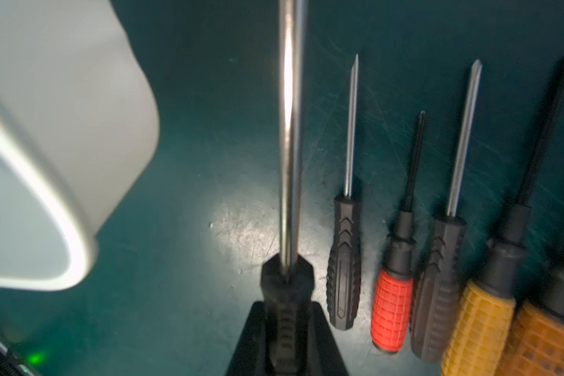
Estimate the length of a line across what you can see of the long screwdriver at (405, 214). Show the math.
True size ~ 12.3 cm
Endpoints: (384, 351), (421, 111)
Size in pixels = sqrt((421 - 384)**2 + (351 - 111)**2) = 243 px
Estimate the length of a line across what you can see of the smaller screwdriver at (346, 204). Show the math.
True size ~ 14.0 cm
Endpoints: (341, 329), (352, 66)
Size in pixels = sqrt((352 - 341)**2 + (329 - 66)**2) = 263 px
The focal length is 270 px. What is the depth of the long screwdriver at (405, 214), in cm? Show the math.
Depth = focal length * true size / size in pixels = 270 * 12.3 / 243 = 13.7 cm
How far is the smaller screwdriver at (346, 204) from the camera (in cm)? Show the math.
Depth = focal length * true size / size in pixels = 270 * 14.0 / 263 = 14.4 cm
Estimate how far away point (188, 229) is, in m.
0.20
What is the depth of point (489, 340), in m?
0.13
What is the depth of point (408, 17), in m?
0.13
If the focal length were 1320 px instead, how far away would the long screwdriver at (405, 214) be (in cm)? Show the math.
Depth = focal length * true size / size in pixels = 1320 * 12.3 / 243 = 66.8 cm
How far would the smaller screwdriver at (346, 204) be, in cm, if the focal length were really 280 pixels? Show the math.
Depth = focal length * true size / size in pixels = 280 * 14.0 / 263 = 14.9 cm
